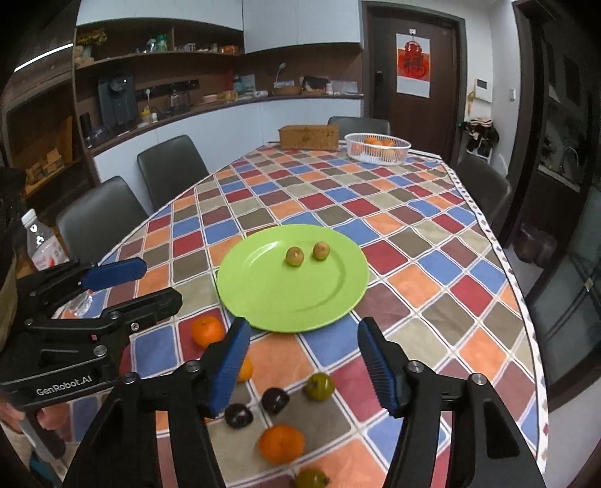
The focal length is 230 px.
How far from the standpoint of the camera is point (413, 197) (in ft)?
1.774

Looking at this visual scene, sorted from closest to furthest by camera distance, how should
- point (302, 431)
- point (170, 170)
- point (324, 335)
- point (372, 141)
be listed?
point (302, 431) → point (324, 335) → point (372, 141) → point (170, 170)

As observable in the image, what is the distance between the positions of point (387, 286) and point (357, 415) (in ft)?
0.613

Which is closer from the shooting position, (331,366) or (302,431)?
(302,431)

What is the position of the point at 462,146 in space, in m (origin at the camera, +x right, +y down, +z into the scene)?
(1.479, -1.051, 1.600)

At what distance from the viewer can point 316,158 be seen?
807mm

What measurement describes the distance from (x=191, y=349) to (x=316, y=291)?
185mm

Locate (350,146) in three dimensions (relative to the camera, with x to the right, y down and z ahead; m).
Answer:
(0.174, -0.419, 0.783)

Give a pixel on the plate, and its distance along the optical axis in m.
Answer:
[286,300], 0.304 m

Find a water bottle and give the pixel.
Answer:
[41, 248]

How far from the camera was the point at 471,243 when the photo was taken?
0.391 meters

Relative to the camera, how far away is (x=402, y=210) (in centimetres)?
49.1

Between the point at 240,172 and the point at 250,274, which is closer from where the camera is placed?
the point at 250,274

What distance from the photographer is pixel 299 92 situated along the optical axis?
1.691 meters

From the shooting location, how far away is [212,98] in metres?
1.419

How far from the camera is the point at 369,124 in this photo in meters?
1.107

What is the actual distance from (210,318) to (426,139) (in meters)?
2.471

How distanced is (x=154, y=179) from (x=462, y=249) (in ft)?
3.931

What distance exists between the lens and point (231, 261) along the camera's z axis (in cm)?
35.0
